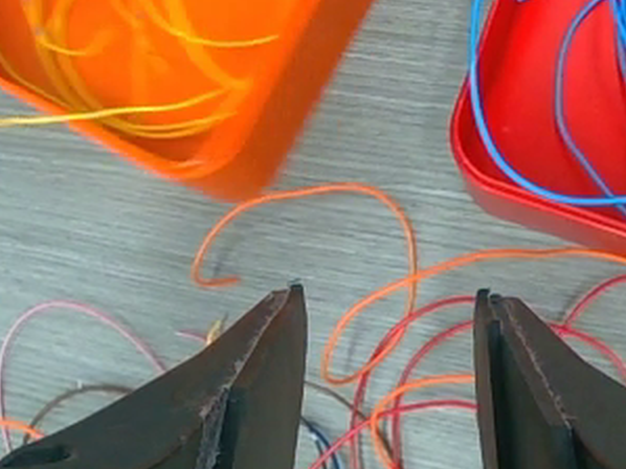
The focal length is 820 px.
**So how far away from us is the spot at pixel <193, 143> in this picture?**
roughly 0.35 m

**So how far away from us is the spot at pixel <304, 333> in this picture?**
roughly 0.14 m

**So how far away from us is the spot at pixel <93, 227> in this picture?**
roughly 0.36 m

